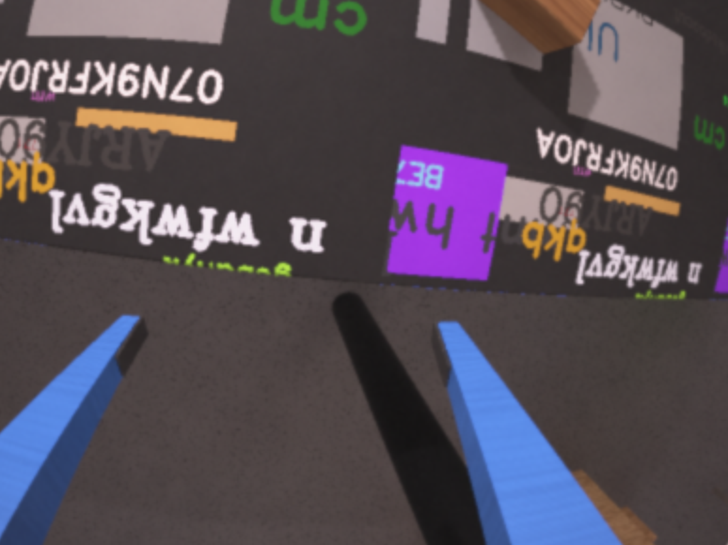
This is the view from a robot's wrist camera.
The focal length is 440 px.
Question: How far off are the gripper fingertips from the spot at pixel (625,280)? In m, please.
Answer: 0.273

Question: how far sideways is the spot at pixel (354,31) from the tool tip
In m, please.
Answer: 0.026 to the right

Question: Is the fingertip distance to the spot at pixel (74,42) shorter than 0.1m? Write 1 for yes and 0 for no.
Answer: 0

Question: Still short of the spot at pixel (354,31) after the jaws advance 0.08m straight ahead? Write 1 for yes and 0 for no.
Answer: 1

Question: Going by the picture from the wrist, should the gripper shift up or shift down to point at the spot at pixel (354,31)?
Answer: up

